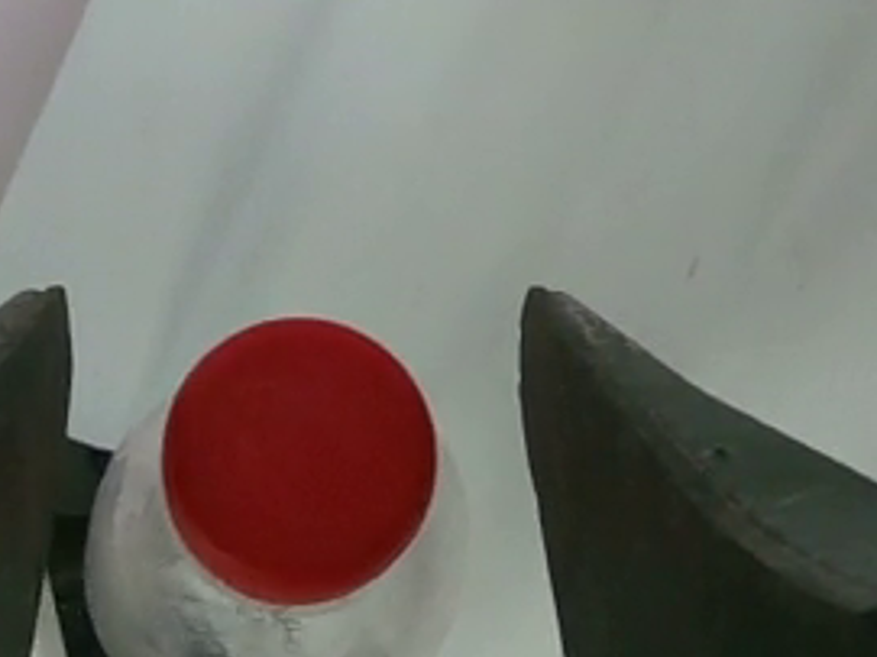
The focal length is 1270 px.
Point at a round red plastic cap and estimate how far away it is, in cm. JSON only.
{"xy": [299, 425], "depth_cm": 14.6}
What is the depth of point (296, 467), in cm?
14.5
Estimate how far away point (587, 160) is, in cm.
48.9
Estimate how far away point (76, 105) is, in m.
0.79
